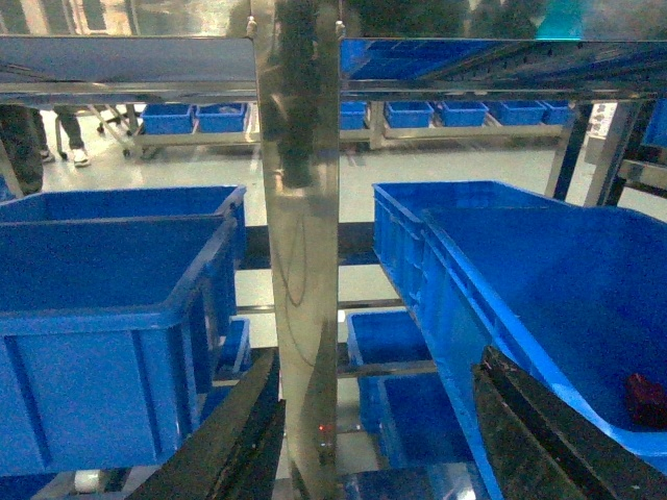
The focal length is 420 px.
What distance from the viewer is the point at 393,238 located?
2.654 ft

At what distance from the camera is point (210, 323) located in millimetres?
489

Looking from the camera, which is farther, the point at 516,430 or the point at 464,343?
the point at 464,343

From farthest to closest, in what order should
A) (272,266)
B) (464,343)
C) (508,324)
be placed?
(464,343) > (508,324) > (272,266)

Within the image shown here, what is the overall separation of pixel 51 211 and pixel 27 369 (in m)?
0.72

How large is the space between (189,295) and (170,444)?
147mm

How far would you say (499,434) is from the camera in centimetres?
8.8

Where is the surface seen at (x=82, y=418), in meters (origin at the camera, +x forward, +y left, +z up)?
(0.372, 0.233, -0.144)

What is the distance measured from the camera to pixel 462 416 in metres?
0.46

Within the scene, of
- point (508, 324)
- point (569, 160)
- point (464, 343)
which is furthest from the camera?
point (569, 160)

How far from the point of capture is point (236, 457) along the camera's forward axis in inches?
2.77

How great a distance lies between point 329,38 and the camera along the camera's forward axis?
0.584 feet

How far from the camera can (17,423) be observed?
36.1cm

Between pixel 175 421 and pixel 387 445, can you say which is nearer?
pixel 175 421

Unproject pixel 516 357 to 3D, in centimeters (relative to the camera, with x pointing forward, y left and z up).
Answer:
(32.0, -13.2, -7.7)

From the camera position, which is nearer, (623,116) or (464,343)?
(464,343)

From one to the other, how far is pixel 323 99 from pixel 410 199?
0.87 meters

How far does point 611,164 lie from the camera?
97.8cm

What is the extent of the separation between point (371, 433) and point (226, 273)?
28.70 inches

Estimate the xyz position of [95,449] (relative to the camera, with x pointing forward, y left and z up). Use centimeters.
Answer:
(38.6, 23.0, -17.8)

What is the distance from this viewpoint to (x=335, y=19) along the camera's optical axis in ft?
0.58

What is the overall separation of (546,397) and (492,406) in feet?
0.05

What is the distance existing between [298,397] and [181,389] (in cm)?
16.3
